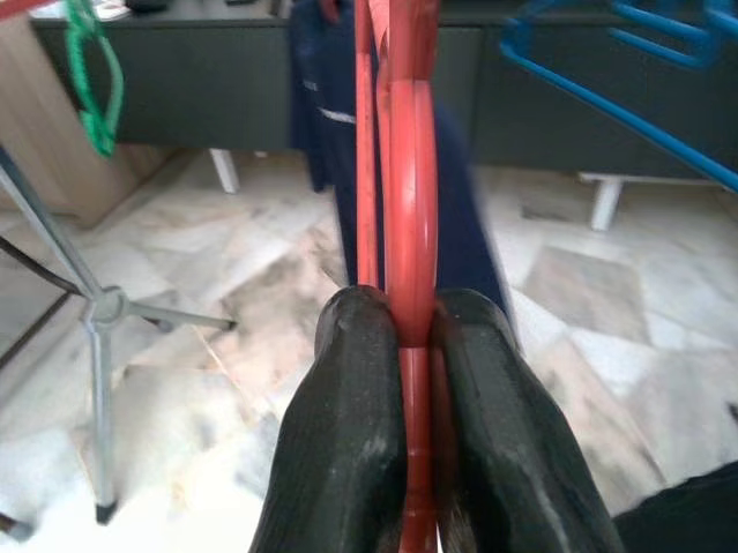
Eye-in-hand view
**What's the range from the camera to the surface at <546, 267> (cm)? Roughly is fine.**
115 centimetres

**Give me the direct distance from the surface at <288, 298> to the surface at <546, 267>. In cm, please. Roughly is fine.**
63 centimetres

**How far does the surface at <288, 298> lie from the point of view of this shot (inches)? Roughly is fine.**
44 inches

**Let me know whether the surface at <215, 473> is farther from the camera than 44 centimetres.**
yes

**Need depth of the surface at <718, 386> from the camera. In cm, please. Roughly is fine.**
90 centimetres

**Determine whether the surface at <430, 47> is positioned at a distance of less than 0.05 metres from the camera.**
no

